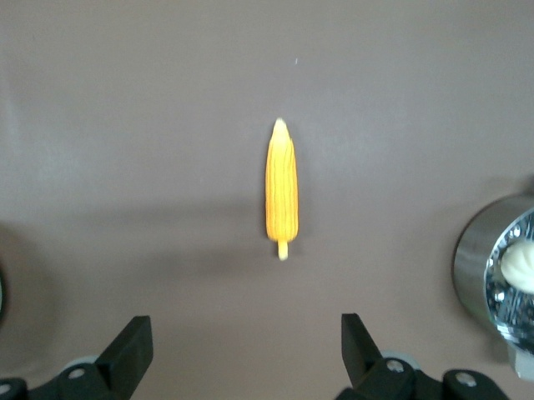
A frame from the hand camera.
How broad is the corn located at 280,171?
~0.046 m
